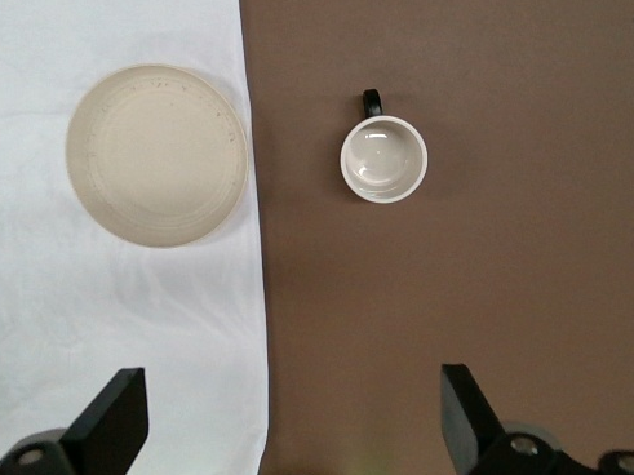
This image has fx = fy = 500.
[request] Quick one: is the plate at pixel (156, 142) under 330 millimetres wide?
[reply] yes
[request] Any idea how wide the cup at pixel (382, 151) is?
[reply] I'd put it at 103 millimetres.
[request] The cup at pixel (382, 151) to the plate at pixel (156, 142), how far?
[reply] Somewhere around 281 millimetres.
